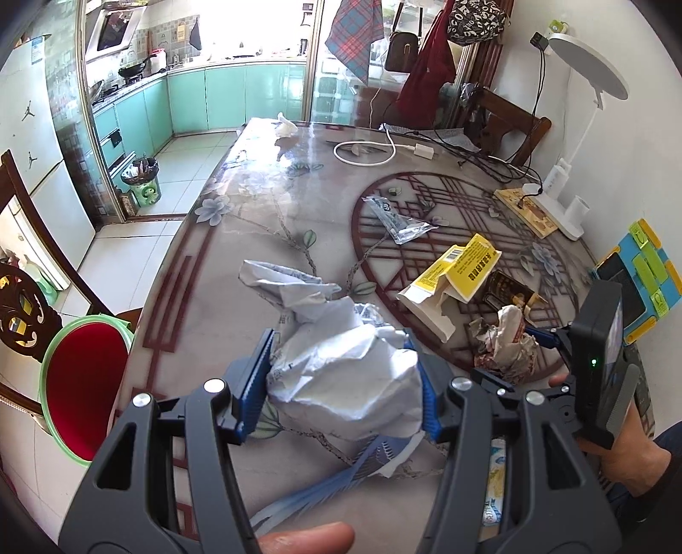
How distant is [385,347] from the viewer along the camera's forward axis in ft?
0.280

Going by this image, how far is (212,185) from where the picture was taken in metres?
0.374

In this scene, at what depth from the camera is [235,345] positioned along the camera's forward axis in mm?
221

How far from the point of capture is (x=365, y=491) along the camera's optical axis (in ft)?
0.498

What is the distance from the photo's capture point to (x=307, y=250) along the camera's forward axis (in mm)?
309

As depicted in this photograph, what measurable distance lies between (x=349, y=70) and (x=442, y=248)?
88.1 centimetres

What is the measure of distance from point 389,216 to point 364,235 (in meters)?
0.046

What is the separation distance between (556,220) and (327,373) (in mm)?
665

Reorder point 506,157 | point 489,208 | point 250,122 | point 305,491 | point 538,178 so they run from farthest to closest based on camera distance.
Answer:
point 506,157
point 538,178
point 250,122
point 489,208
point 305,491

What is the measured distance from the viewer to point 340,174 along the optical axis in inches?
17.14

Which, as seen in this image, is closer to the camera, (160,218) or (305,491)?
(305,491)

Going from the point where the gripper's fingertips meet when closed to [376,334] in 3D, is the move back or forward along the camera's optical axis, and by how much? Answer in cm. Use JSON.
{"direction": "back", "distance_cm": 4.3}

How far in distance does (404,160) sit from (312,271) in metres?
0.364

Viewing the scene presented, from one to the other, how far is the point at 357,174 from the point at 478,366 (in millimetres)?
359

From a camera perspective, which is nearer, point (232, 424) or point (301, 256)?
point (232, 424)

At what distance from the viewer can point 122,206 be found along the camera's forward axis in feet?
4.108

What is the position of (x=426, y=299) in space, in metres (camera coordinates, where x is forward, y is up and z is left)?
(0.268, -0.034, -0.093)

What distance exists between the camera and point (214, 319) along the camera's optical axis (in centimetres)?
23.4

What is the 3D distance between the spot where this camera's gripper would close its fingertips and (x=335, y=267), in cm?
17.1

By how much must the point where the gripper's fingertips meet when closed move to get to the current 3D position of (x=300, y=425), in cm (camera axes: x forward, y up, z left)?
(5.4, -9.5, 3.2)

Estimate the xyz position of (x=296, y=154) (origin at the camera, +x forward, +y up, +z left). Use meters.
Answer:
(0.467, 0.217, 0.084)

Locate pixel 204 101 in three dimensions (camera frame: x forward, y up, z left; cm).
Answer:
(192.5, 161.1, 131.1)

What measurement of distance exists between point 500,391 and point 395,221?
29.2cm

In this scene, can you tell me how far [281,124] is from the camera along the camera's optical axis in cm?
49.5

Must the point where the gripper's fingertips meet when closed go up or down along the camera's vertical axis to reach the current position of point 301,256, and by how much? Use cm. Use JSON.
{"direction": "up", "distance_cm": 4.7}

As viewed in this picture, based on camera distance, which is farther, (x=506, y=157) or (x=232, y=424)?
(x=506, y=157)

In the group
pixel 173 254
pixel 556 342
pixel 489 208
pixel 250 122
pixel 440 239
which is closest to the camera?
pixel 556 342
